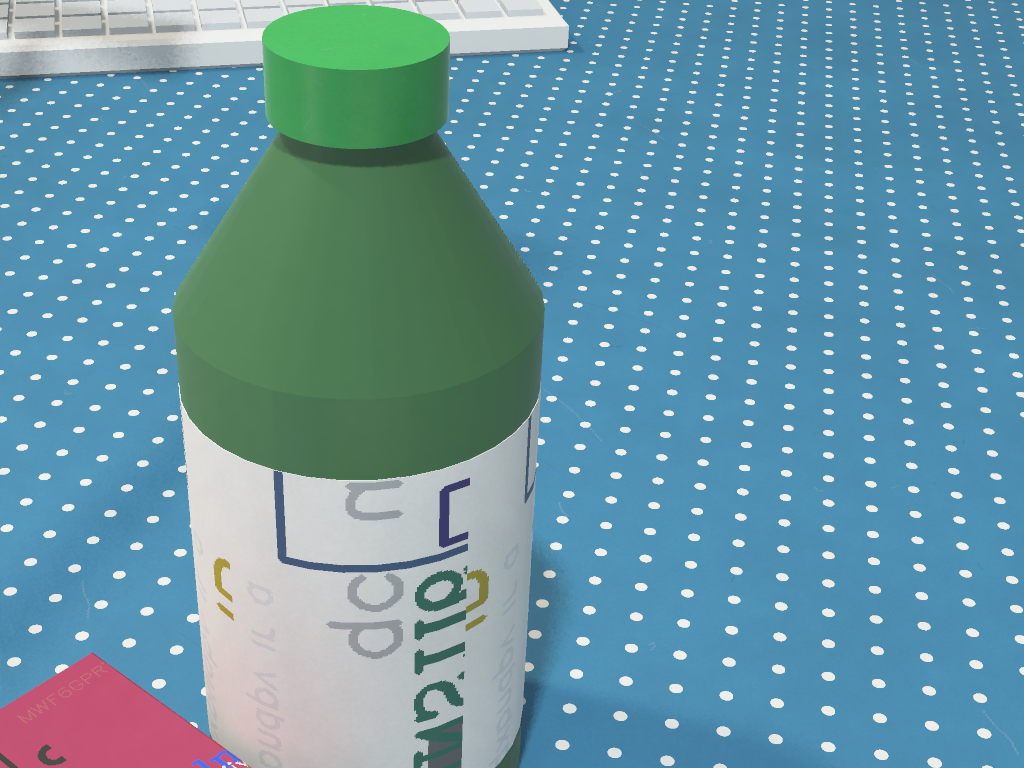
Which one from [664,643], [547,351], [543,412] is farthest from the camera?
[547,351]

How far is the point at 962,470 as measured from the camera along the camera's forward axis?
435 millimetres

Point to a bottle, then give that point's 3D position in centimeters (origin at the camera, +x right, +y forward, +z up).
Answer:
(361, 421), at (-2.4, 25.3, -0.6)

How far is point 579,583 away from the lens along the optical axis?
0.39m

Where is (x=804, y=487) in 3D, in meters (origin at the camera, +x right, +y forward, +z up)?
(0.079, 0.426, -0.028)

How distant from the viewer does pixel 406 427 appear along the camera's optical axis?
0.838 ft

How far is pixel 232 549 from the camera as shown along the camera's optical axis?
0.28m

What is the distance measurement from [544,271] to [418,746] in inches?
10.02

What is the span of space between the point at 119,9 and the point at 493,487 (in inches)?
18.50

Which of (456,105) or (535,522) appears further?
(456,105)

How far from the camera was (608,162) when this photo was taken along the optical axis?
0.60 meters

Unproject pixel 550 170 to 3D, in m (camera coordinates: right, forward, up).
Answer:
(0.014, 0.593, 0.080)

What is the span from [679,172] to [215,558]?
0.35 meters

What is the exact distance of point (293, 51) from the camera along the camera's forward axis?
0.24 meters

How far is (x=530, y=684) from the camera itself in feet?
1.17

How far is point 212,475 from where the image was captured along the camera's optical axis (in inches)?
10.69
